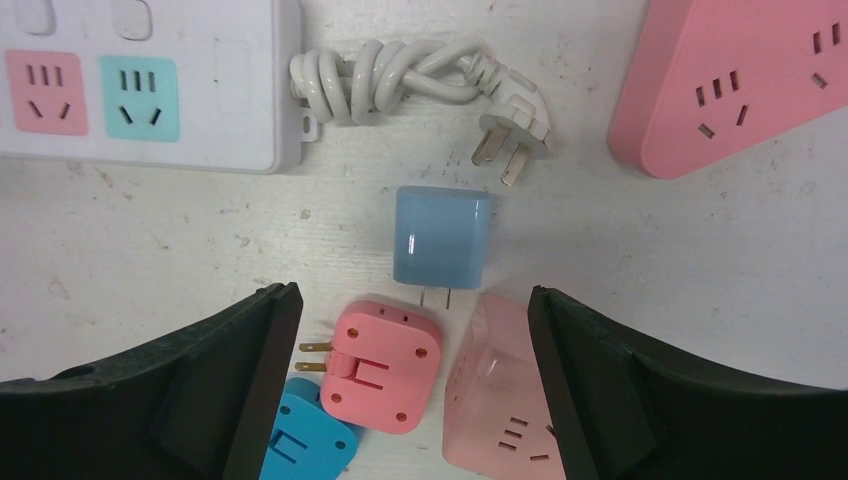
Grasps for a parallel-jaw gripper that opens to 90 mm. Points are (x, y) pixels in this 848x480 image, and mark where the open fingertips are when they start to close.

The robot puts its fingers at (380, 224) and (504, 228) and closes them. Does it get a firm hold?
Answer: Yes

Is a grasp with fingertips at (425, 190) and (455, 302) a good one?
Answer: No

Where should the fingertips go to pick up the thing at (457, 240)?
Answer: [[376, 228], [507, 236]]

